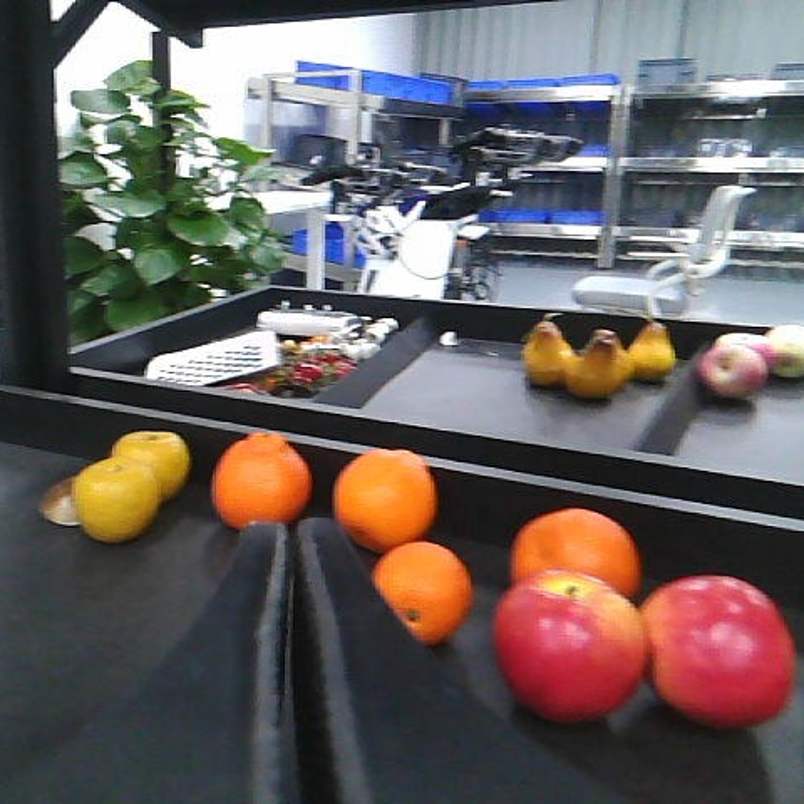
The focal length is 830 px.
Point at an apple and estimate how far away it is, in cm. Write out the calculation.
Location: (570, 640)
Edges: (496, 646), (645, 646)
Size in pixels = 645 - 496 = 149 px
Real size: about 9.1 cm
Depth = focal length * real size / size in pixels = 830 * 9.1 / 149 = 50.7 cm
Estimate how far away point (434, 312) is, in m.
1.589
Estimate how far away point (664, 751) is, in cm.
47.8
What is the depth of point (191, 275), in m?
2.599
